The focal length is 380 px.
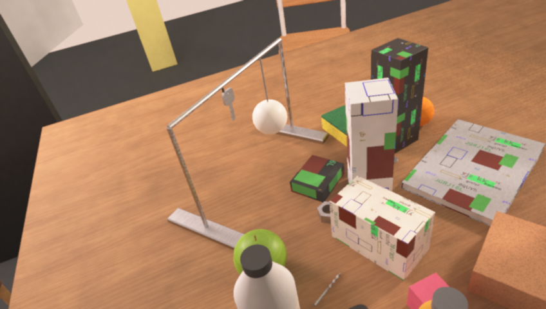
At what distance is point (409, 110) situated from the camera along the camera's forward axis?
0.685 metres

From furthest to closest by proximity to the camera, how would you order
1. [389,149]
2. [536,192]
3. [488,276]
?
[536,192] → [389,149] → [488,276]

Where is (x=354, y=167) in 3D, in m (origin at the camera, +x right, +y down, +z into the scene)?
(0.127, 0.021, 0.591)

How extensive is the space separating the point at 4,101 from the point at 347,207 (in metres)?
1.525

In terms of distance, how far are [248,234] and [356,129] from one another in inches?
8.50

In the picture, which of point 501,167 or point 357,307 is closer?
point 357,307

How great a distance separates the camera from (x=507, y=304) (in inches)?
18.25

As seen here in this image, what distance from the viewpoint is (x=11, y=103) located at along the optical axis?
1.496m

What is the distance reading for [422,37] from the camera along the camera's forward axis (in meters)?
1.119

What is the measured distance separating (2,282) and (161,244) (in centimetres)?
161.8

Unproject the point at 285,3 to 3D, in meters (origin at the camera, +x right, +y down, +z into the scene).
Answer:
(0.077, -0.924, 2.310)

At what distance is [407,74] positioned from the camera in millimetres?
635

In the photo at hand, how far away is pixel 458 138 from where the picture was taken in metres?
0.713

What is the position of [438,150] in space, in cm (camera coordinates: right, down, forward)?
(30.5, -0.8, 69.4)

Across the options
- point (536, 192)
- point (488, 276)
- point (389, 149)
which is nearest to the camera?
point (488, 276)

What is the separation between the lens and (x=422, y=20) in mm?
1222

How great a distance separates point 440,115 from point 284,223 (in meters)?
0.426

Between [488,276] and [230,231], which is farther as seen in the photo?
[230,231]

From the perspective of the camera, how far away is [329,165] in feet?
2.253

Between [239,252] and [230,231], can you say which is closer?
[239,252]

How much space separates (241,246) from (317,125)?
399 mm

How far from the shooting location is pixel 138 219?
68.7cm

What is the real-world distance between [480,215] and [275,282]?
369mm
